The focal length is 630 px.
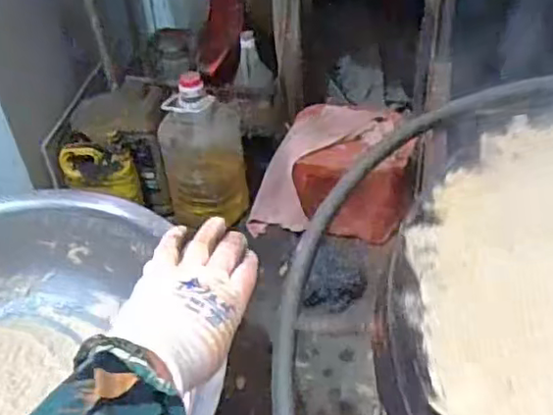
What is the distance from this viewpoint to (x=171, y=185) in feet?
4.36

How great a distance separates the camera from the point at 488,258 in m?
0.55

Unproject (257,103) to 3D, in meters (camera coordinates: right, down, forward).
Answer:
(-0.042, -0.222, 1.340)

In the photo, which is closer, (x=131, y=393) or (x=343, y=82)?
(x=131, y=393)

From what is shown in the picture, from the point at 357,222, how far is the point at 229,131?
0.33 metres

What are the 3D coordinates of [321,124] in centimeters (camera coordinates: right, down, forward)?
(8.9, -16.8, 127.6)

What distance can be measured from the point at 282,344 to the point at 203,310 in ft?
0.37

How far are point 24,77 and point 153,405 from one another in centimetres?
97.7

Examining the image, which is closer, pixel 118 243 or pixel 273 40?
pixel 118 243

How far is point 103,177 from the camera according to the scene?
4.124ft

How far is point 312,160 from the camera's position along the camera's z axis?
1231 millimetres

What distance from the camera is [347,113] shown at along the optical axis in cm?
127.0

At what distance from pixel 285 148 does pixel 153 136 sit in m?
0.28

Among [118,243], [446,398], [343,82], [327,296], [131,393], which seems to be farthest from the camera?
[343,82]

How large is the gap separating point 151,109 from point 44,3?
0.28 meters

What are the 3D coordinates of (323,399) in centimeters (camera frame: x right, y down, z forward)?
(7.8, 32.5, 106.4)

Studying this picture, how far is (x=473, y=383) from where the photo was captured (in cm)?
45.7

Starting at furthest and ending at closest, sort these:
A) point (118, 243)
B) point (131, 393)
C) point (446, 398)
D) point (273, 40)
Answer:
point (273, 40) > point (118, 243) > point (446, 398) > point (131, 393)

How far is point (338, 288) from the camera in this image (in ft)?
3.87

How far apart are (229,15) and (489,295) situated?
991mm

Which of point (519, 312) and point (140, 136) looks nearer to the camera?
point (519, 312)

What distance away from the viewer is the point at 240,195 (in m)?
1.36

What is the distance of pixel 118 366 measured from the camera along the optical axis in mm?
345
